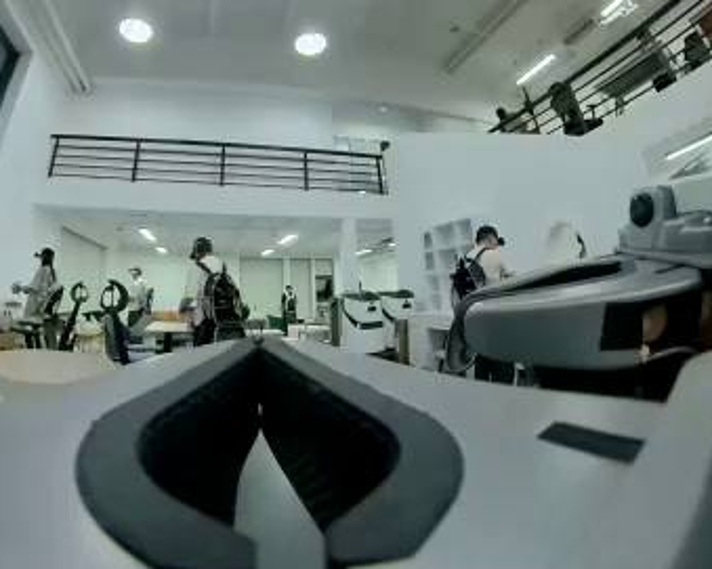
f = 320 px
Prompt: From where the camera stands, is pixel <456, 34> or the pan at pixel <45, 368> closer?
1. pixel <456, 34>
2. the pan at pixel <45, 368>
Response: 2

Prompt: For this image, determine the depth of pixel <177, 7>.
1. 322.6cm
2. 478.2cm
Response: 1

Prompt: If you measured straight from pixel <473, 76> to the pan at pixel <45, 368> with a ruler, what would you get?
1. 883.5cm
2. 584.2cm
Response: 1

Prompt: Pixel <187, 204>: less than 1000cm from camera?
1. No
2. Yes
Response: 2

